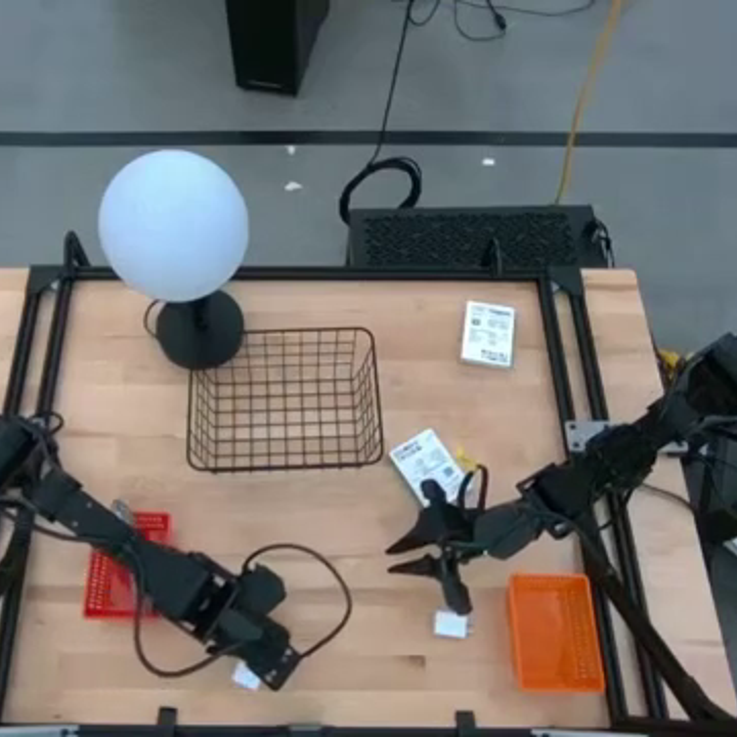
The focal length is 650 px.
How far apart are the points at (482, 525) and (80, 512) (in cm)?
48.9
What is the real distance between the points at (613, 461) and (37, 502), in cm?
63.1
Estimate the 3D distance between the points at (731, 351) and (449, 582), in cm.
40.7
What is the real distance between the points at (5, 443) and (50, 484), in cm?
6.9
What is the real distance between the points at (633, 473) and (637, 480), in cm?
3.0
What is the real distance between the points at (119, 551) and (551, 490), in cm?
51.9
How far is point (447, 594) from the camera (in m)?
0.796
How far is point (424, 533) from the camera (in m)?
0.880
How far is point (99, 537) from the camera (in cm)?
68.0
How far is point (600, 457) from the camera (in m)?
0.758
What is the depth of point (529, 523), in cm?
74.5
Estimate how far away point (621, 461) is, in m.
0.740
